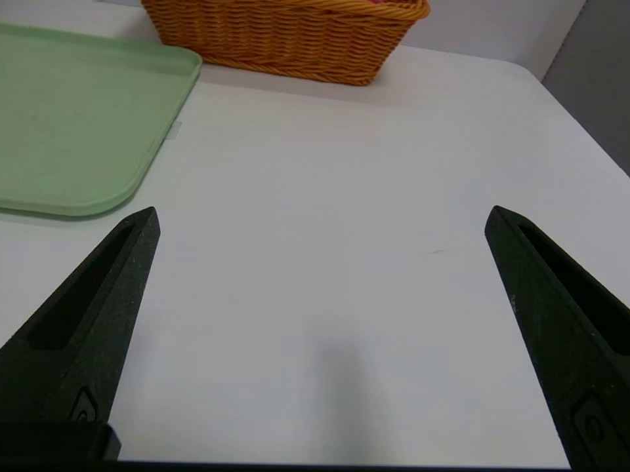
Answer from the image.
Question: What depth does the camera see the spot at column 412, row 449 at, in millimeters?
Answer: around 182mm

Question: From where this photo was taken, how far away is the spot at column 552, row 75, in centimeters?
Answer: around 65.7cm

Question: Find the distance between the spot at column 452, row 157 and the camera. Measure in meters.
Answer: around 0.375m

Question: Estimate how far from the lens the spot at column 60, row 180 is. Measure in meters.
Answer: around 0.267m

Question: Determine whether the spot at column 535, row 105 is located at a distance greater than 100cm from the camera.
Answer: no

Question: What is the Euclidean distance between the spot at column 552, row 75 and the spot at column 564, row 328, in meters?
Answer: around 0.696m

